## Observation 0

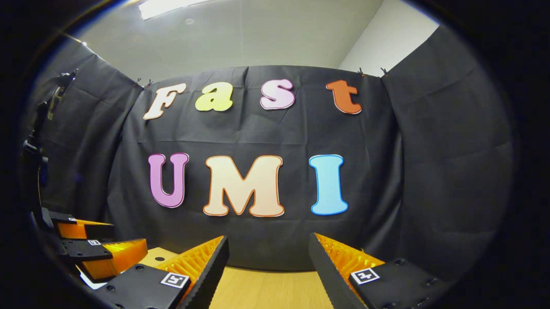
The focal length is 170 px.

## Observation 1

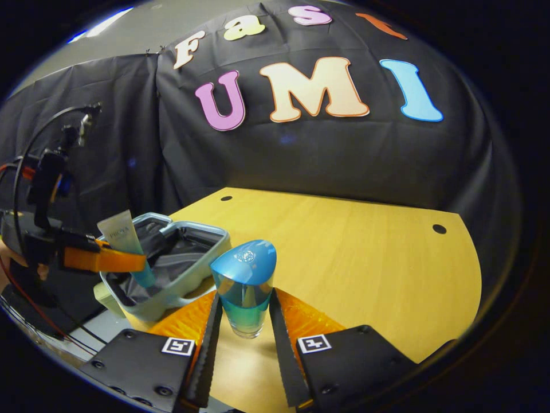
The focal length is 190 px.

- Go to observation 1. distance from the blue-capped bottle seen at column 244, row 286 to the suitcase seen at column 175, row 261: 415 millimetres
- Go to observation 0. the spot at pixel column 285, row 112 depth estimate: 861 millimetres
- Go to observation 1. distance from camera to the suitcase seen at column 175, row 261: 410 millimetres
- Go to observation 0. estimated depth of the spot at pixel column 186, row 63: 1943 millimetres
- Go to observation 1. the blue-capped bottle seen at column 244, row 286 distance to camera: 91 millimetres
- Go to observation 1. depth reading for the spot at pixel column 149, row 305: 215 millimetres
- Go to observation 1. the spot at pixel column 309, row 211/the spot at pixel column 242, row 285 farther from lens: the spot at pixel column 309, row 211
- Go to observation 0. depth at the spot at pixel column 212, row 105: 860 millimetres
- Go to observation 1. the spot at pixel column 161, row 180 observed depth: 1029 millimetres
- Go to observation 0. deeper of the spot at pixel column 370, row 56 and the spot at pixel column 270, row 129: the spot at pixel column 370, row 56
